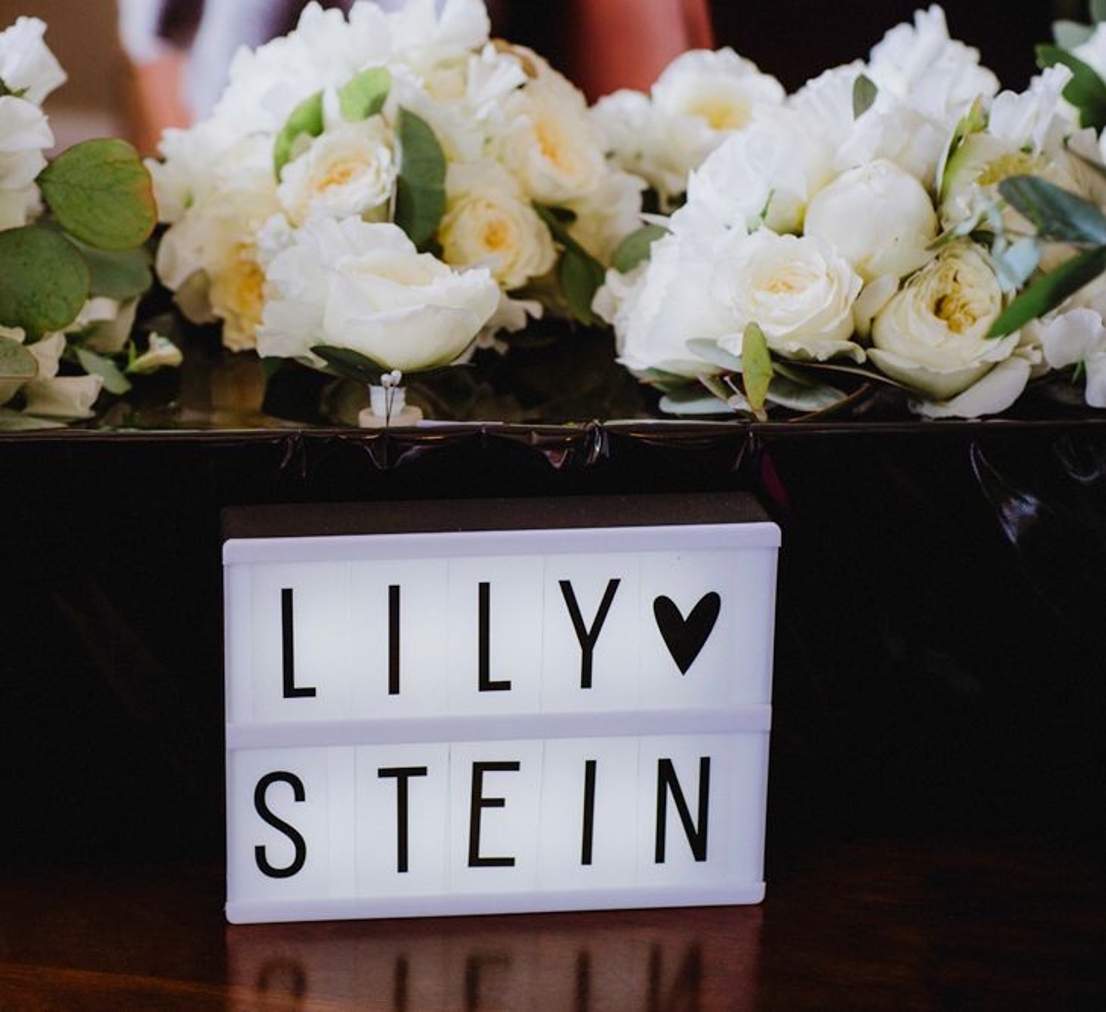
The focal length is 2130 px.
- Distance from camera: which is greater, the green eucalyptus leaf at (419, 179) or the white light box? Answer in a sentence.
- Looking at the green eucalyptus leaf at (419, 179) and the white light box, the one further back is the green eucalyptus leaf.
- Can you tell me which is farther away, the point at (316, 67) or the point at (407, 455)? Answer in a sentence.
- Of the point at (316, 67) and the point at (407, 455), the more remote from the camera is the point at (316, 67).
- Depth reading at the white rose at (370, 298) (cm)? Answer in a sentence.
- From the viewpoint of this photo, the white rose at (370, 298) is 85.3cm away.
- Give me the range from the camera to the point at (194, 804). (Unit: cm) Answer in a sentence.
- The distance from the camera to the point at (194, 804) is 87.2cm.
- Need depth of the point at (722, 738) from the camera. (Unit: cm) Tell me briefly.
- The point at (722, 738) is at a depth of 83.1cm.
